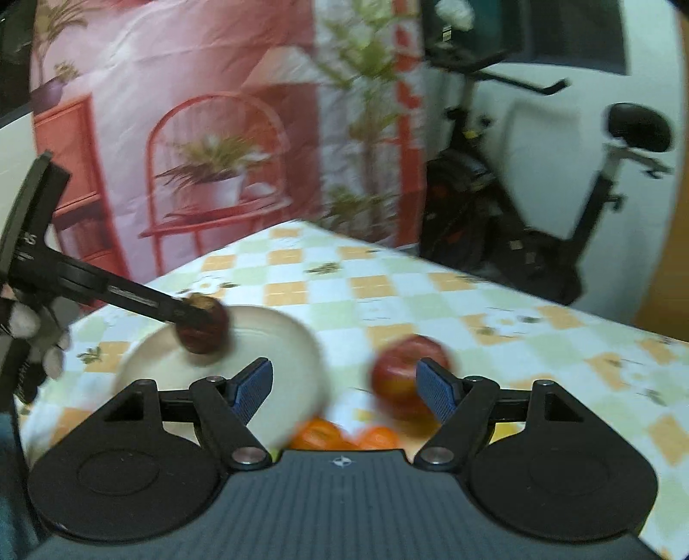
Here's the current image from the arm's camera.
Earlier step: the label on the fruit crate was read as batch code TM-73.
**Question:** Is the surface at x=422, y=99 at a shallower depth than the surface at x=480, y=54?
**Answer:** yes

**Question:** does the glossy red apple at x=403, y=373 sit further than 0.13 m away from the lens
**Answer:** yes

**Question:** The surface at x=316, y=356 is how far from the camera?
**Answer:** 0.277 m

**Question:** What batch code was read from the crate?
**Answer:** TM-73

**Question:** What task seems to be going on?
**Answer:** Robot arms seem to be sorting fruit and placing some on a plate.

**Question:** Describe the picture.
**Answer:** A wrist camera view shows a black gripper over a table with a checkered cloth, fruit and a pale plate, with another robot arm at the left and an exercise bike in the background.

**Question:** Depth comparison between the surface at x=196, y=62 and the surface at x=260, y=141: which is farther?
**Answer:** the surface at x=260, y=141

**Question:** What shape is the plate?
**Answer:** Round

